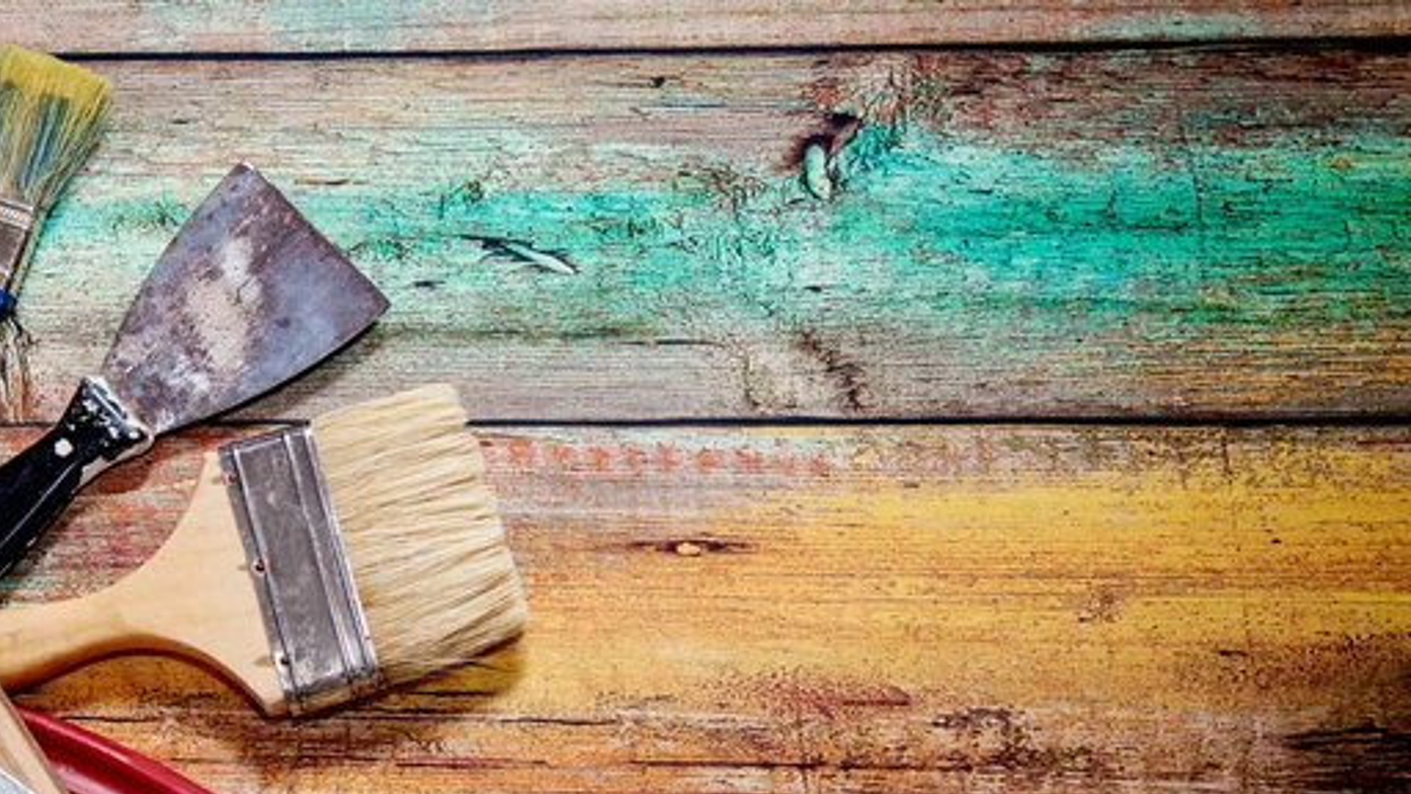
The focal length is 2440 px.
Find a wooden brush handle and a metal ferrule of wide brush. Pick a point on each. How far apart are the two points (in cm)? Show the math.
Wooden brush handle: at (150, 610), depth ≈ 88.4 cm
Metal ferrule of wide brush: at (299, 569), depth ≈ 88.1 cm
Difference across the image ≈ 5.6 cm
Depth difference = 88.4 - 88.1 = 0.3 cm
Straight-line distance = sqrt(difference across the image^2 + depth difference^2) = sqrt(5.6^2 + 0.3^2) = 5.6 cm
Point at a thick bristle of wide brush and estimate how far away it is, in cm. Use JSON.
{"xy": [420, 530], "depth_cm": 88.9}
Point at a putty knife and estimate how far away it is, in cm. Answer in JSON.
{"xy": [166, 370], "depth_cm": 91.9}
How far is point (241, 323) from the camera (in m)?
0.921
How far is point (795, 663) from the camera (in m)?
0.913
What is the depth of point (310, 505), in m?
0.886
